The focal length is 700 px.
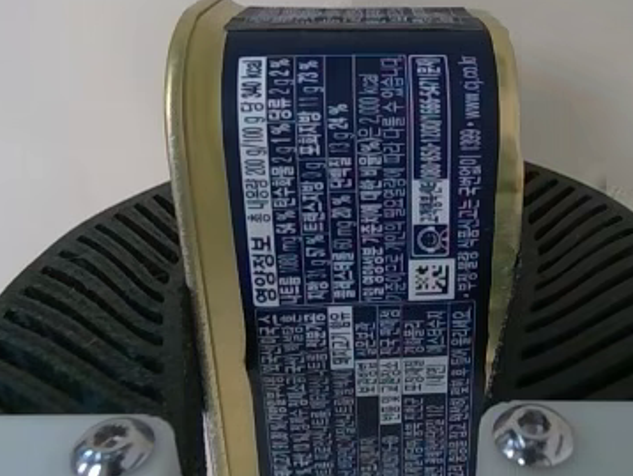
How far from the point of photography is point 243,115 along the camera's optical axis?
8.9 centimetres

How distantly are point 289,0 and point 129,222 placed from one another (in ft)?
0.286

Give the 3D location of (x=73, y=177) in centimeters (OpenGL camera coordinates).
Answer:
(-6.5, 1.7, -19.8)

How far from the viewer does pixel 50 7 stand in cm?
18.2

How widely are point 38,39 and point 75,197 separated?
0.140 feet

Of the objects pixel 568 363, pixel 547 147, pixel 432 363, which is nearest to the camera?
pixel 568 363

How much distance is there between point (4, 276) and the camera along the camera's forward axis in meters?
0.212

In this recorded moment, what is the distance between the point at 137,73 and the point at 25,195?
4.8 centimetres

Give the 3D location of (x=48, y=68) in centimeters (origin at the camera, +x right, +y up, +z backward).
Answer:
(-6.9, 4.5, -18.8)

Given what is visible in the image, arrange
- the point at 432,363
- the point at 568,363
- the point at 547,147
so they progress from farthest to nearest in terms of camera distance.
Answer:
the point at 547,147
the point at 432,363
the point at 568,363

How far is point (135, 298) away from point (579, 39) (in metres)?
0.127

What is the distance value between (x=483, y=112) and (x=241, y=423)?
5.6 centimetres

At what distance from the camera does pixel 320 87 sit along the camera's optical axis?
3.44 inches

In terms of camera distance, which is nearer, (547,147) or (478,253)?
(478,253)

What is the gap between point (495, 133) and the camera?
0.088 m

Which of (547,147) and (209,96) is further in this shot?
(547,147)

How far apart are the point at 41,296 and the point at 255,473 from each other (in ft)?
0.131

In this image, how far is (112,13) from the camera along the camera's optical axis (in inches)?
7.11

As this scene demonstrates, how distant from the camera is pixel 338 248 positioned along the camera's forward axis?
0.307 feet

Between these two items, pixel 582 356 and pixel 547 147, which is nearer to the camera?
pixel 582 356

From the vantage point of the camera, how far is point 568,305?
0.086m

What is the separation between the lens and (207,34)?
0.090 m

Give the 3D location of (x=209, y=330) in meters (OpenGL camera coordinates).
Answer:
(-0.014, -0.012, -0.098)
